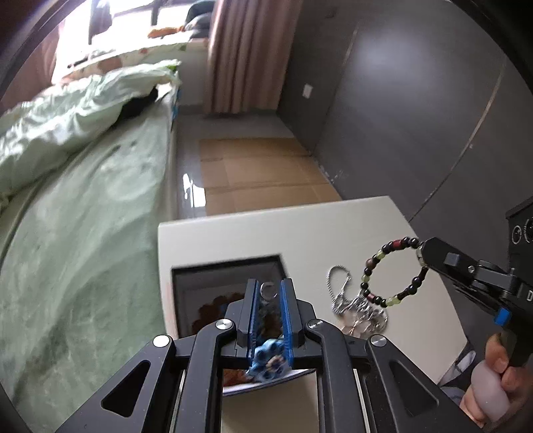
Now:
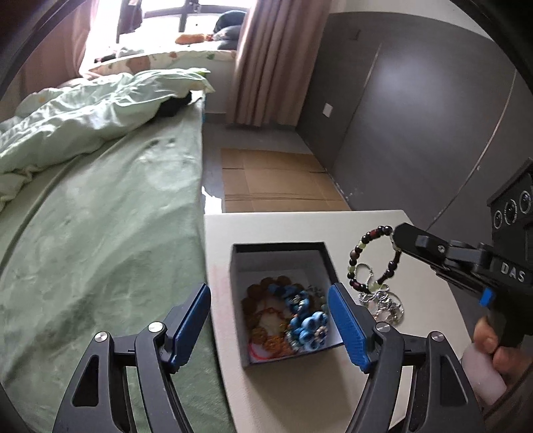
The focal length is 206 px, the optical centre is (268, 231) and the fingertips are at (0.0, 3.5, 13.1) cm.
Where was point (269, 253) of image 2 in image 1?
[217, 271]
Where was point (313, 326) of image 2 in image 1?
[263, 358]
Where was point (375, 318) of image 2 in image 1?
[352, 329]
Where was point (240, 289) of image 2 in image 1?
[190, 312]
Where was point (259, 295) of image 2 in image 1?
[211, 317]
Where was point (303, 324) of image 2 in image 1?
[255, 354]
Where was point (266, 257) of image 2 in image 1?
[217, 274]
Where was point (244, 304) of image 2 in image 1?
[194, 328]
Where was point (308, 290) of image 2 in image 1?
[264, 310]
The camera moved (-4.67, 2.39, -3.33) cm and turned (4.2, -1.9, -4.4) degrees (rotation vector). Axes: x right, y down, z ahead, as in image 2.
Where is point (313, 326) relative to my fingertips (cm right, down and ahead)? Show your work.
Same point in image 1: (263, 358)
Lens distortion: too large to triangulate
Depth ≈ 16.8 cm
Right of the camera ≈ 4.1 cm
Down from the camera ≈ 8.6 cm
From the fingertips = (right, down, depth) - fingertips = (4.1, 8.6, 16.8) - (0.0, 3.5, 13.1) = (4.1, 5.1, 3.7) cm
Would the fingertips close on that exact spot? no
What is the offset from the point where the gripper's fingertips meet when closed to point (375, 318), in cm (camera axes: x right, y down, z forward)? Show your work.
Same point in image 1: (352, 329)
Lens distortion: noticeable, but triangulation still works here
With the camera's turn undone = (352, 329) rotated by (-4.2, 1.9, 4.4) degrees = (355, 357)
Disparity in y = 357 - 318 = 39 px
Pixels from centre = 357 - 231 = 126 px
Depth = (focal length * move down - pixels from centre * move ahead) / disparity = (206 * 2.39 - 126 * (-3.33)) / 39 = (492.34 - (-419.58)) / 39 = 911.92 / 39 = 23.4 cm
Right of the camera ≈ 14.6 cm
Down from the camera ≈ 11.8 cm
From the fingertips = (right, down, depth) - fingertips = (14.6, 11.8, 23.4) - (0.0, 3.5, 13.1) = (14.6, 8.3, 10.3) cm
Would the fingertips close on that exact spot? no
